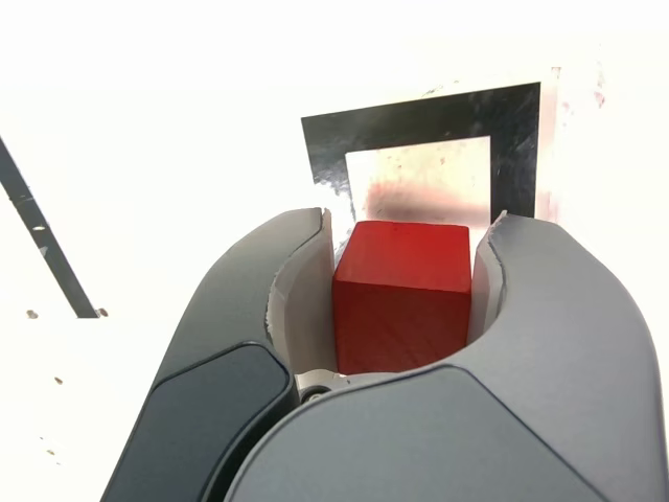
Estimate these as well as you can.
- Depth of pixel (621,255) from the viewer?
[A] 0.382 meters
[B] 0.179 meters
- [B]
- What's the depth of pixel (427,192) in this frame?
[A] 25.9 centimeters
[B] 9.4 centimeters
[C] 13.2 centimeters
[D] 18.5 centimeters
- [D]
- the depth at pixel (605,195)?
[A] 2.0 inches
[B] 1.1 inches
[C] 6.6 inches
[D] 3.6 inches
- [C]
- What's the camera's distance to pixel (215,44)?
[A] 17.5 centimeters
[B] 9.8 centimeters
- [A]
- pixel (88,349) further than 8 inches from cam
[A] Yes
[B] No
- [A]
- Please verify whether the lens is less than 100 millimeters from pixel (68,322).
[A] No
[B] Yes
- [A]
